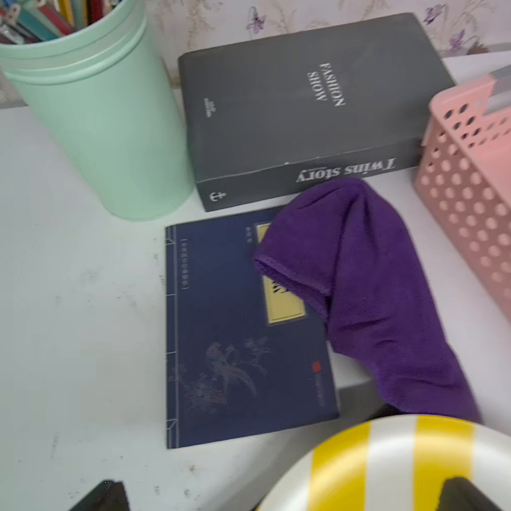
Query: Quick check: width of the cloth in centimetres? Reply in plain English.
Result: To fit around the cloth, the fingers should spread 9 cm.
Query: How far does the camera sit from the dark book seen at (307,107) in centimetres? Reply in plain English.
Result: The dark book seen at (307,107) is at a depth of 34 cm.
Query: Test: the blue book seen at (249,373) width greater than 28 cm? True or false?
Result: False
